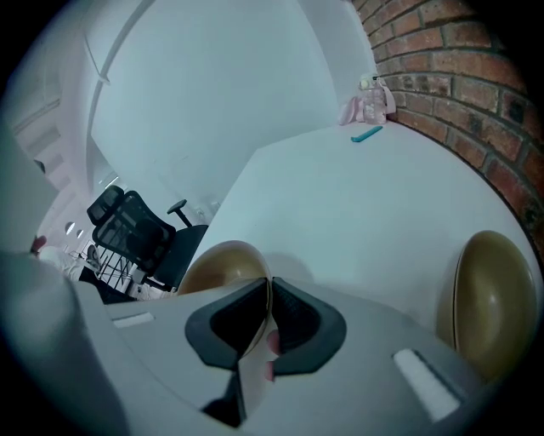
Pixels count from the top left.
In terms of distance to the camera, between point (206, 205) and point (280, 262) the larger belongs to point (206, 205).
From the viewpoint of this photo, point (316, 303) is 6.4 centimetres away.
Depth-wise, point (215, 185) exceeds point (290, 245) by 84.8 centimetres.
